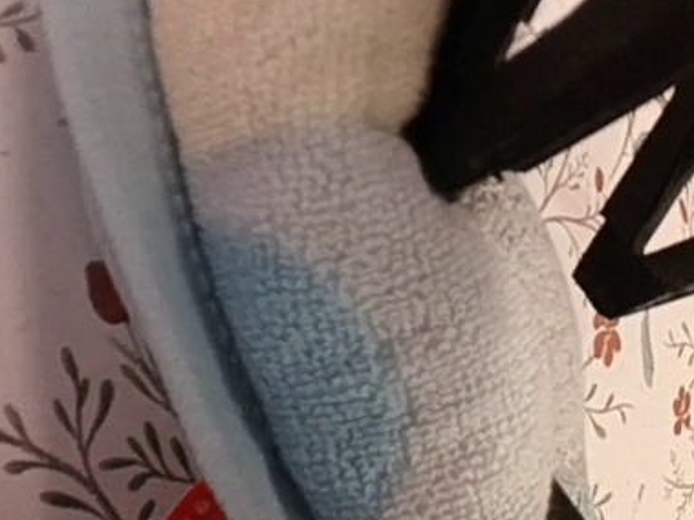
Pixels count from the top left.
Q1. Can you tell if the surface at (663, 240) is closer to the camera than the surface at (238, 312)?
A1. Nope.

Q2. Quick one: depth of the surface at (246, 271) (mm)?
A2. ~69 mm.

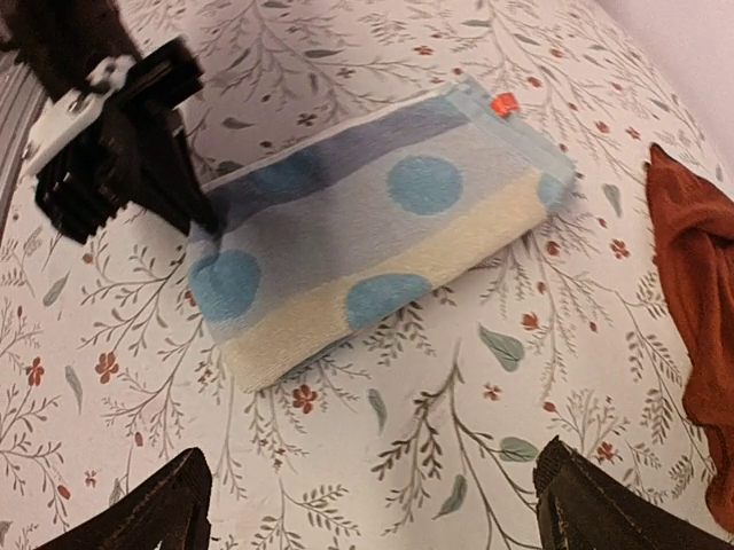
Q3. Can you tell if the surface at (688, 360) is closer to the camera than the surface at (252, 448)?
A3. Nope.

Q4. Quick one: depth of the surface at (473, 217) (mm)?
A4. ~227 mm.

